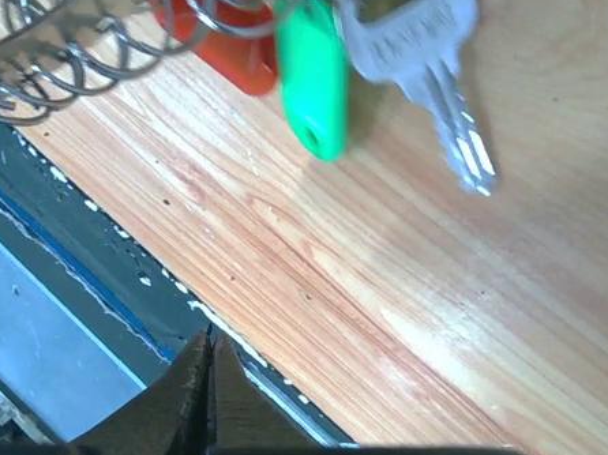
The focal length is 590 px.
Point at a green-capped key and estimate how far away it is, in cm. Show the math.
Location: (310, 46)
Endpoints: (305, 0), (325, 160)
Size in pixels = sqrt((325 - 305)**2 + (160 - 0)**2) = 161 px
Physical size ~ 3.8 cm
Depth = focal length * physical size / size in pixels = 590 * 3.8 / 161 = 13.9 cm
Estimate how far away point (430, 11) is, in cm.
11.4
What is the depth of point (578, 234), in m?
0.124
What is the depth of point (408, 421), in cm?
20.4
